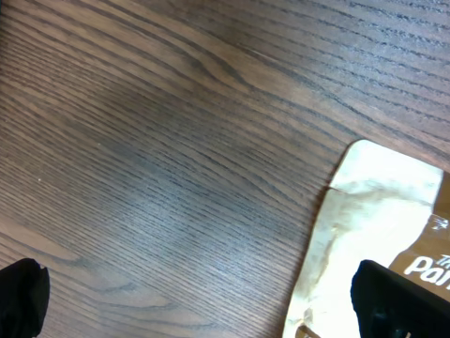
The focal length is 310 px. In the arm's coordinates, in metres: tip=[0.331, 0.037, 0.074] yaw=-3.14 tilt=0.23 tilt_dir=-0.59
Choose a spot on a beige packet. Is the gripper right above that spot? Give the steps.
Beige packet: at (401, 219)
Where the gripper would land: (216, 185)
Error right in the image: about 0.093 m
Error up in the image: about -0.007 m
Image right, in the arm's axes = (cos(yaw), sin(yaw)) = (cos(-3.14), sin(-3.14)) = (-1.000, -0.002)
Image up, in the arm's axes = (-sin(yaw), cos(yaw)) = (0.002, -1.000)
Move = error right * image right + error up * image up = 0.093 * (-1.000, -0.002) + (-0.007) * (0.002, -1.000) = (-0.093, 0.007) m
Goal = tip + move = (0.331, 0.037) + (-0.093, 0.007) = (0.238, 0.044) m
Length of the move = sqrt((-0.093)^2 + 0.007^2) = 0.093 m
Lined up (within 0.02 m)? 0.093 >= 0.02, so no
